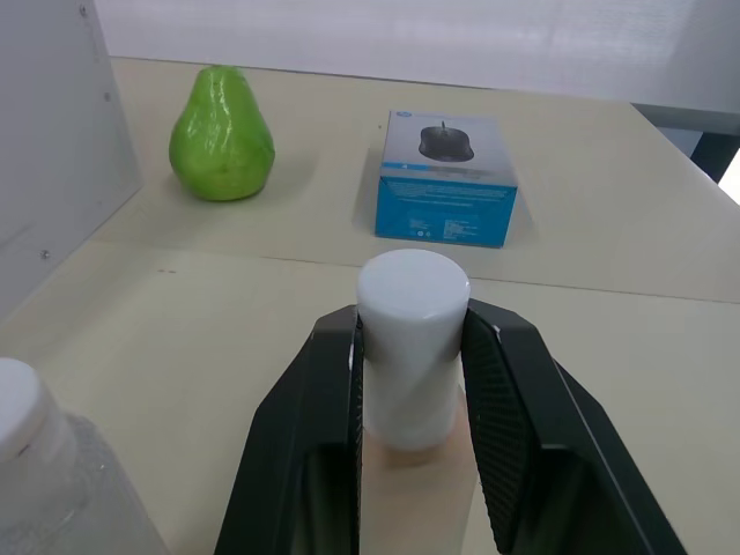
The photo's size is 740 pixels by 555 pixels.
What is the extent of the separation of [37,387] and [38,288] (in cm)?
20.8

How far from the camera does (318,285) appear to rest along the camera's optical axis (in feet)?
0.829

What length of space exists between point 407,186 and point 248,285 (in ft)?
0.357

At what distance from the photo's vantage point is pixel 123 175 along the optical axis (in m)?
0.308

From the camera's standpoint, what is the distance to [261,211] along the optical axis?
0.313m

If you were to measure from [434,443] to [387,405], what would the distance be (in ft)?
0.068

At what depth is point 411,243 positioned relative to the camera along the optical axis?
0.951ft

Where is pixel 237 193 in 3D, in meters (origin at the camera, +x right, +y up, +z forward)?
(-0.091, 0.056, 0.311)

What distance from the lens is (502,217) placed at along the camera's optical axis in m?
0.281

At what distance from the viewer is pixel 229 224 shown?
11.73 inches

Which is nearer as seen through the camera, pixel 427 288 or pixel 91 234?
pixel 427 288

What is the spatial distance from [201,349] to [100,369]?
0.043m

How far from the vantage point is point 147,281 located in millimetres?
248

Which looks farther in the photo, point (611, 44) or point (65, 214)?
point (611, 44)

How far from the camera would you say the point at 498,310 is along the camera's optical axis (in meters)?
0.087

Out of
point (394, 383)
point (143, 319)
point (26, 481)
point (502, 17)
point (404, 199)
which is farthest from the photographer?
point (502, 17)

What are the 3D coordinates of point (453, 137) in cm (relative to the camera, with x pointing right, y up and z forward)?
(5.9, 9.6, 31.7)

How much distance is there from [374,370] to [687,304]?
0.239m

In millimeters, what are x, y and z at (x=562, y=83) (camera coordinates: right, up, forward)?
(265, 263, 621)

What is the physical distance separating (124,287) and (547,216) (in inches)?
10.87

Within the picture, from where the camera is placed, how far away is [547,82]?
0.621m

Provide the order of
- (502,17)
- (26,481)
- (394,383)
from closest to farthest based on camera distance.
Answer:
1. (26,481)
2. (394,383)
3. (502,17)

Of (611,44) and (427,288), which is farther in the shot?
(611,44)
